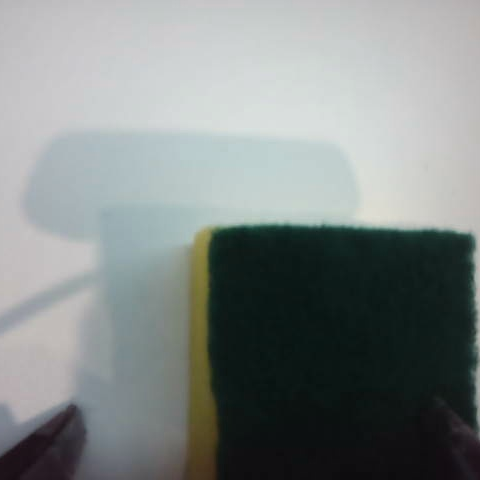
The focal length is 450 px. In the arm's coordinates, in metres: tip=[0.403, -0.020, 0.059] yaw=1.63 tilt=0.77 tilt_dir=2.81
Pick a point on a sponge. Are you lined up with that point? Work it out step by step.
Sponge: at (342, 341)
Going straight down, the gripper lands at: (256, 423)
Offset right in the image ≈ 0.015 m
Offset up in the image ≈ 0.017 m
Image right, in the arm's axes = (cos(yaw), sin(yaw)) = (cos(1.63), sin(1.63)) = (-0.059, 0.998)
Image up, in the arm's axes = (-sin(yaw), cos(yaw)) = (-0.998, -0.059)
Move = offset right × image right + offset up × image up = 0.015 × (-0.059, 0.998) + 0.017 × (-0.998, -0.059) = (-0.018, 0.014) m
New position = tip + move = (0.403, -0.020) + (-0.018, 0.014) = (0.385, -0.006) m
Length of the move = √((-0.018)² + 0.014²) = 0.023 m
Lined up (within 0.02 m)? 0.023 ≥ 0.02, so no
